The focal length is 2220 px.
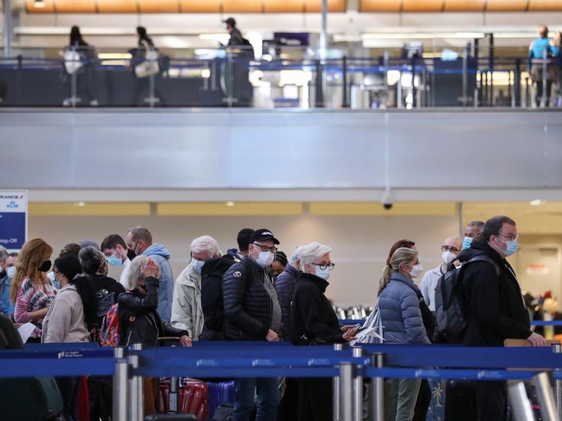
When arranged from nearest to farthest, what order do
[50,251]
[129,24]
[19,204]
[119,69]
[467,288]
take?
[467,288], [50,251], [19,204], [119,69], [129,24]

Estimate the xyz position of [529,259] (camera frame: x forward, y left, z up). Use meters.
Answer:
(50.67, -5.68, -1.12)

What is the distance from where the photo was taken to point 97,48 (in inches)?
1471

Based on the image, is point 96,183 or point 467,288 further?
point 96,183

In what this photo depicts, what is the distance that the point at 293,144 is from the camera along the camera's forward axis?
3963 cm

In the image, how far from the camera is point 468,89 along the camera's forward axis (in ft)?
125

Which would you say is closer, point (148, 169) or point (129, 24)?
point (148, 169)

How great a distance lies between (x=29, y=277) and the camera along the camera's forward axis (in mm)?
19697

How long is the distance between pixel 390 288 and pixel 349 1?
113 ft

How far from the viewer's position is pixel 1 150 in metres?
39.8

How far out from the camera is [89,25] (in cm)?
5180

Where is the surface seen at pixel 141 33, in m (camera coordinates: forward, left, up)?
(39.24, 2.47, 3.13)

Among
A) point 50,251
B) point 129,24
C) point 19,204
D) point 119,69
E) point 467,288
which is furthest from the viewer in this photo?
point 129,24

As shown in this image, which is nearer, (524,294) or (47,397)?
(47,397)

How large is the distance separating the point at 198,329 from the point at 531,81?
59.8 feet

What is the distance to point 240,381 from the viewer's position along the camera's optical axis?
17.0 metres

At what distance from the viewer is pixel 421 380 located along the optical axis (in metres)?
17.4

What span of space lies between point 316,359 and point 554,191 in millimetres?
26471

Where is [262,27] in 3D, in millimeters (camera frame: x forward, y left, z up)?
(51624, 441, 4266)

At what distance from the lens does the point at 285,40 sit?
38.1 m

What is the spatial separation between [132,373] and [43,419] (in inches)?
122

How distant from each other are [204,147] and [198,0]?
12.4m

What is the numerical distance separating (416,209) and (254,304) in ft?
81.4
